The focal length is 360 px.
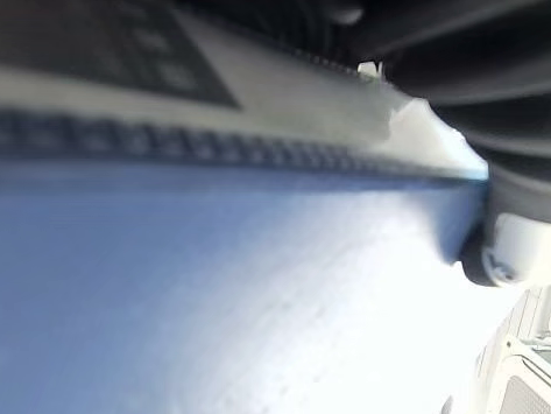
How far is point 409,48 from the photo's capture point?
0.066 m

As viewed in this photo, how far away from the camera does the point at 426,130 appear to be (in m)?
0.094

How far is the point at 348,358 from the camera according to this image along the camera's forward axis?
9.5 centimetres

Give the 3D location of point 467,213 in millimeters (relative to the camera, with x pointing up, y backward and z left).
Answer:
(-2, -102, -54)

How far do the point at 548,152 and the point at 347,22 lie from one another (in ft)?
0.151

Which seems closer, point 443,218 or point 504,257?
point 443,218

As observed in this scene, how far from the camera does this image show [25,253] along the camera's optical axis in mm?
37

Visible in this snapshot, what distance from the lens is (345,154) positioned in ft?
0.208

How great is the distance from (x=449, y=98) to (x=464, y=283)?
0.281 feet

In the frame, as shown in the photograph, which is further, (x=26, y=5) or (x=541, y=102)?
(x=541, y=102)

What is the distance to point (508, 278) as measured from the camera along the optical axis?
12.0cm

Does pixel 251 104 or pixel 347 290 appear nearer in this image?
pixel 251 104

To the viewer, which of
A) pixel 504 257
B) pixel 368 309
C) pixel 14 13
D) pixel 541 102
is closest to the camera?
pixel 14 13

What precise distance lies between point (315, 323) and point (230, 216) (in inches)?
1.51

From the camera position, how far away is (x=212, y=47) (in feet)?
0.204

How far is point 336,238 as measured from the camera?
0.224 feet

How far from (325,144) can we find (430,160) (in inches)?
1.35

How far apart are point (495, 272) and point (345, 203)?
0.085 m

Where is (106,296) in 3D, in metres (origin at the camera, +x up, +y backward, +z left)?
(-0.011, -0.044, 0.021)

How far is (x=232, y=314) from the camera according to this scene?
0.059 m

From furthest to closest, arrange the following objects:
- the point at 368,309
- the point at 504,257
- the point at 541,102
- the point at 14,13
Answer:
the point at 504,257 > the point at 368,309 > the point at 541,102 > the point at 14,13

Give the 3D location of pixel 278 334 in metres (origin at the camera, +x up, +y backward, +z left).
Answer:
(-0.025, -0.070, -0.001)

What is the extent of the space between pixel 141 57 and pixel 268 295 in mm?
41
